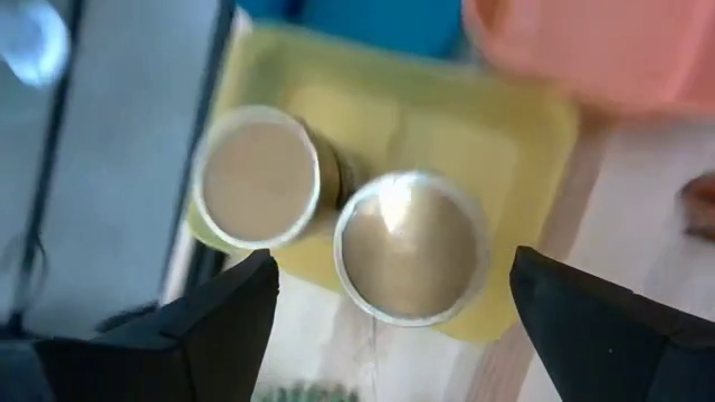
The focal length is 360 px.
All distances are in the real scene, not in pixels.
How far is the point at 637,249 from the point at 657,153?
0.203 ft

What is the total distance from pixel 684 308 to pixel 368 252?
0.701 ft

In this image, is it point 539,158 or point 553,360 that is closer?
point 553,360

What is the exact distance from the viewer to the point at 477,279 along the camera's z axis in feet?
0.477

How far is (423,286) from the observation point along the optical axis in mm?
150

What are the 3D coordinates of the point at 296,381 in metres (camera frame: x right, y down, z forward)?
(-0.050, 0.137, 0.279)

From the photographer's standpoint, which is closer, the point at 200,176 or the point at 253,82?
the point at 200,176

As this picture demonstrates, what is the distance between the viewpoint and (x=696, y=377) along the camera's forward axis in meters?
0.053

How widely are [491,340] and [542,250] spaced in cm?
8.5

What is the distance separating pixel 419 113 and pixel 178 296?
0.238 m

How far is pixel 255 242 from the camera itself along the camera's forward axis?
163mm

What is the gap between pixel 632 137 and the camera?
22.9cm

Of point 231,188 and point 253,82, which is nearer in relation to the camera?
point 231,188

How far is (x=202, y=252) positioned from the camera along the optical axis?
291mm

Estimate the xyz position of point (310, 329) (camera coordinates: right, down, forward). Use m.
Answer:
(-0.039, 0.096, 0.277)

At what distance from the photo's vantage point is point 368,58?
210 millimetres

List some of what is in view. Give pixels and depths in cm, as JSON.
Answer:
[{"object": "yellow tray", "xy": [525, 145], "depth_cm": 24.2}]

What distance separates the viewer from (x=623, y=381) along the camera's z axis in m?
0.066
